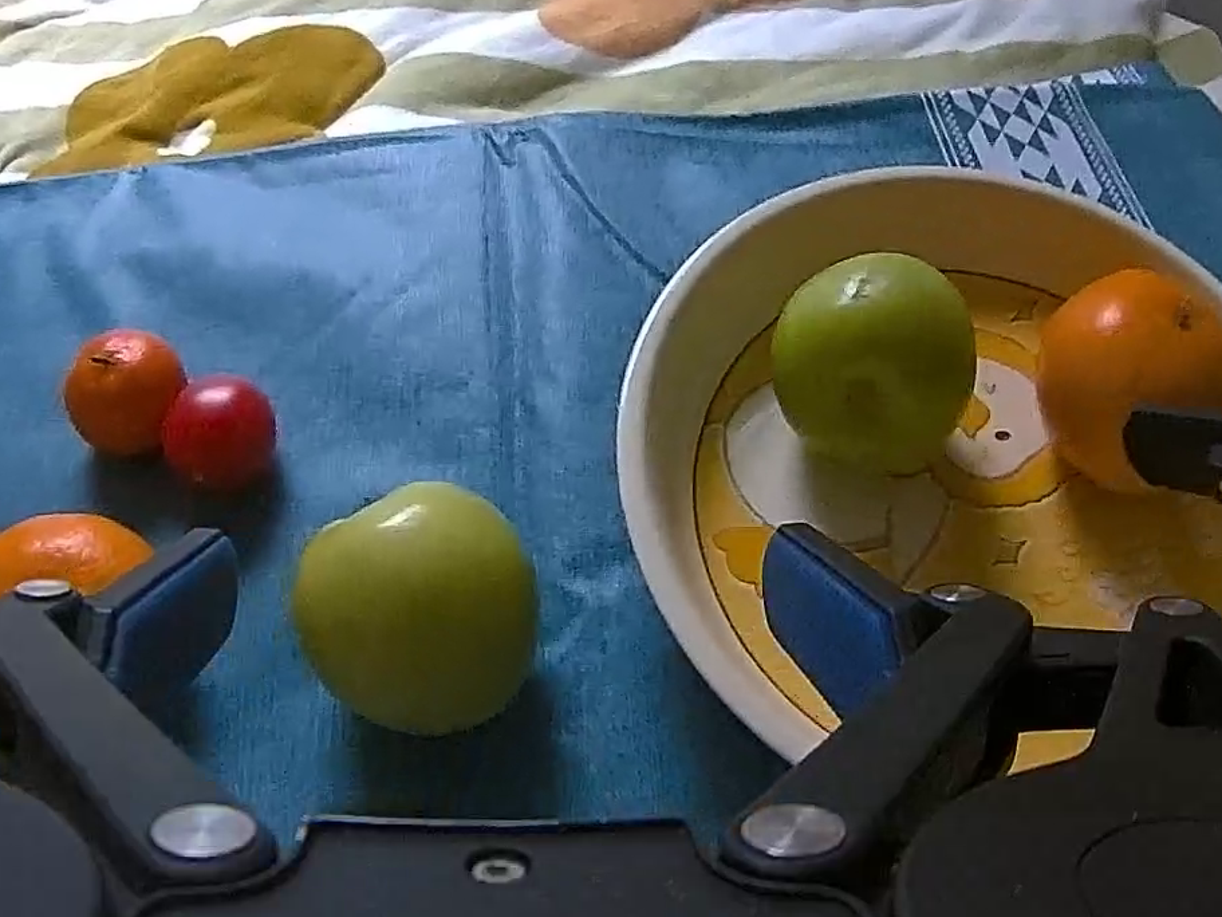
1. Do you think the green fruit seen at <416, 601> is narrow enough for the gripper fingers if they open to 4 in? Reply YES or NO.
YES
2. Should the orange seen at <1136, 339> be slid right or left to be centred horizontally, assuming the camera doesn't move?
left
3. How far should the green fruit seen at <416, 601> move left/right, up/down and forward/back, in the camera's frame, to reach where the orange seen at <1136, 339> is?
right by 6.8 in, up by 2.0 in, forward by 0.6 in
